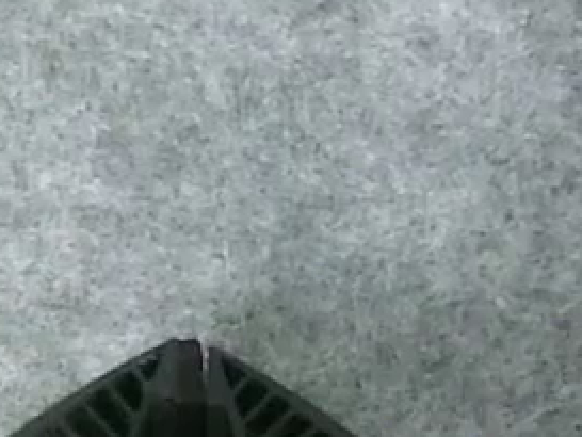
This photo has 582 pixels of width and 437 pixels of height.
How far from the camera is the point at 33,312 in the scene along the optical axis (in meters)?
0.138

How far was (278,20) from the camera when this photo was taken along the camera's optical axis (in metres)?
0.143

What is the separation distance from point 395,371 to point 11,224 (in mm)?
60

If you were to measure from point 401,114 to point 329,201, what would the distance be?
0.017 m

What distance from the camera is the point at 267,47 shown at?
14.2cm

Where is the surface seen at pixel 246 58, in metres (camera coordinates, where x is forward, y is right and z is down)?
(0.142, -0.007, -0.024)

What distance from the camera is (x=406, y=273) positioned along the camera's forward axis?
0.455 ft

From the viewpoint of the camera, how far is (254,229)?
0.457ft

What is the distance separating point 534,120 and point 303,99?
1.32 inches

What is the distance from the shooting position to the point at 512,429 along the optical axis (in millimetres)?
137

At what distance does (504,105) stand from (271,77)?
34 mm

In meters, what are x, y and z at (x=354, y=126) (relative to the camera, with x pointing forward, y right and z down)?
(0.141, 0.009, -0.013)

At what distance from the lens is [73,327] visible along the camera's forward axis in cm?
13.8

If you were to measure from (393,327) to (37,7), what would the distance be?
0.071 meters

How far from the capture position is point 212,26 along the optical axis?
14.3 cm

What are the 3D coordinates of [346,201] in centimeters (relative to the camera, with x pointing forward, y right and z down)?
(14.0, 0.8, -0.2)

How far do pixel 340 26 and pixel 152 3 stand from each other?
2.8 centimetres

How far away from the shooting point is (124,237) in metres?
0.139
